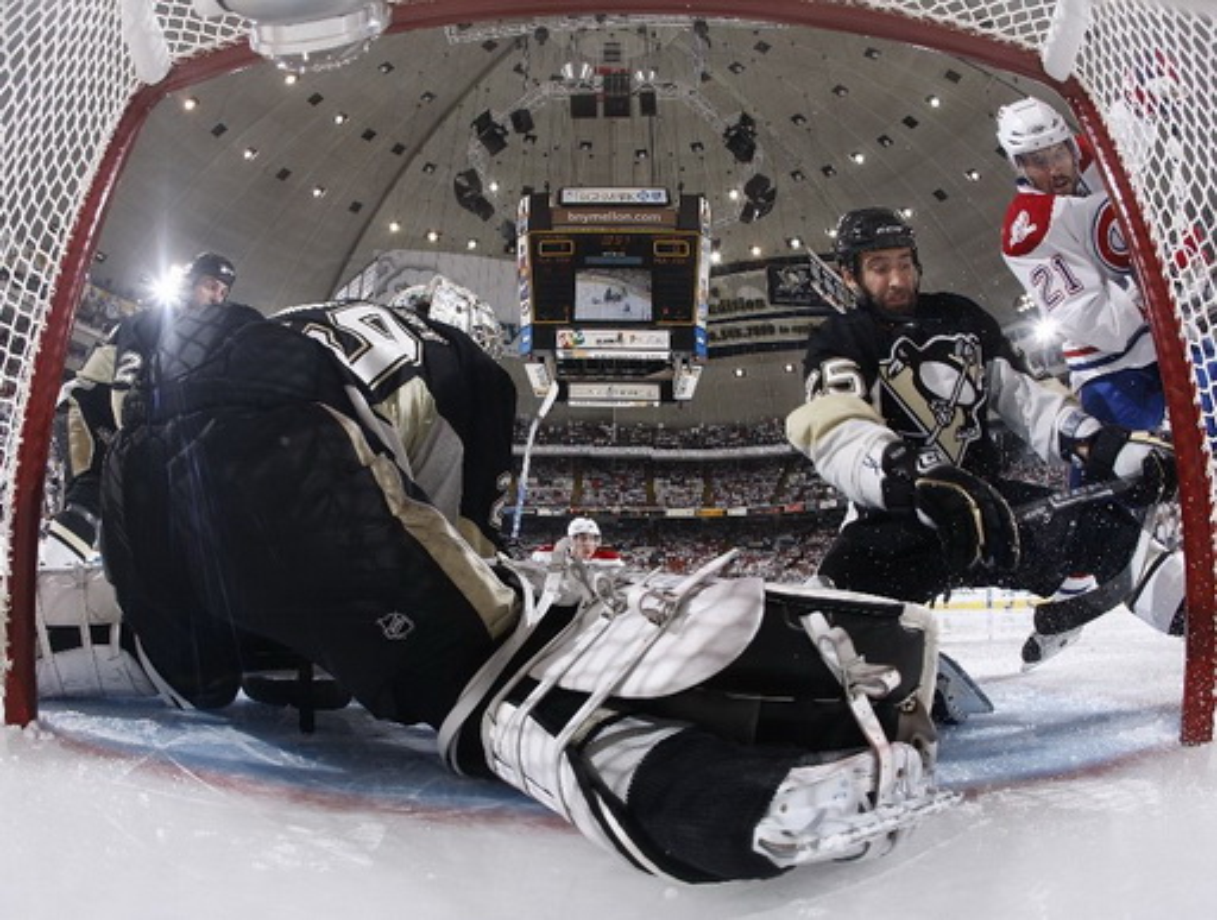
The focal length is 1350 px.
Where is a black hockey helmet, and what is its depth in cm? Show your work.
Pixel: (871, 234)
Edges: (837, 241), (911, 227)
Size in pixels = √((911 − 837)² + (241 − 227)²) = 75 px
Physical size ≈ 17.7 cm
Depth = focal length × physical size ÷ size in pixels = 1350 × 17.7 ÷ 75 = 318.6 cm
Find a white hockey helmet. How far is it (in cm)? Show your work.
Pixel: (455, 312)
Edges: (405, 288), (502, 336)
Size in pixels = √((502 − 405)² + (336 − 288)²) = 108 px
Physical size ≈ 26.3 cm
Depth = focal length × physical size ÷ size in pixels = 1350 × 26.3 ÷ 108 = 328.8 cm
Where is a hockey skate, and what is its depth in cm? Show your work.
Pixel: (854, 780)
Edges: (835, 859), (873, 664)
Size in pixels = √((873 − 835)² + (859 − 664)²) = 199 px
Physical size ≈ 23.7 cm
Depth = focal length × physical size ÷ size in pixels = 1350 × 23.7 ÷ 199 = 160.8 cm
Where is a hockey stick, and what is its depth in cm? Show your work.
Pixel: (1070, 500)
Edges: (1016, 517), (1137, 483)
Size in pixels = √((1137 − 1016)² + (517 − 483)²) = 126 px
Physical size ≈ 29.7 cm
Depth = focal length × physical size ÷ size in pixels = 1350 × 29.7 ÷ 126 = 318.2 cm
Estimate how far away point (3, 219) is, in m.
2.537
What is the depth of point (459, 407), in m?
2.794
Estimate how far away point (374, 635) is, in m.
2.051
